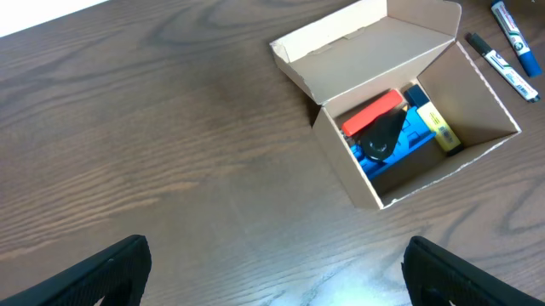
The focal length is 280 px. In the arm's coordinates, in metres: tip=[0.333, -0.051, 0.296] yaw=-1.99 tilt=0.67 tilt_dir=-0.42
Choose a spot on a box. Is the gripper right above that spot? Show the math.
Box: at (381, 47)
Where the gripper would land: (273, 222)
Gap right in the picture ≈ 0.145 m
Gap up in the picture ≈ 0.233 m
Picture right, in the arm's axes = (cos(yaw), sin(yaw)) = (cos(-1.99), sin(-1.99)) = (-0.407, -0.913)
Picture up, in the arm's axes = (-sin(yaw), cos(yaw)) = (0.913, -0.407)
Move = gap right · picture right + gap up · picture up = 0.145 · (-0.407, -0.913) + 0.233 · (0.913, -0.407) = (0.154, -0.227) m
Target = tip + move = (0.333, -0.051) + (0.154, -0.227) = (0.487, -0.278) m
Length of the move = √(0.154² + (-0.227)²) = 0.274 m
Lined up (within 0.02 m)? 0.274 ≥ 0.02, so no
